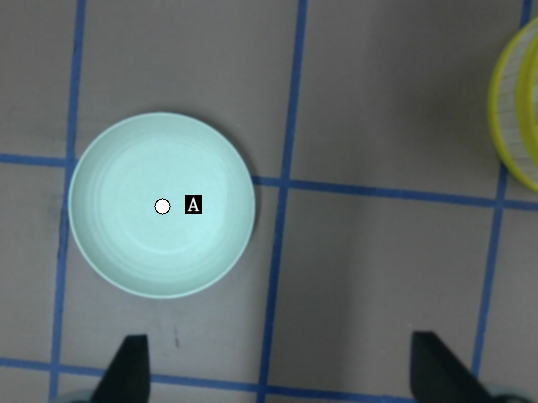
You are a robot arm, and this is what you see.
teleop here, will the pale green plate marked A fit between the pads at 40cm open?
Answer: yep
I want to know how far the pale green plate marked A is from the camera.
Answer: 48.5cm
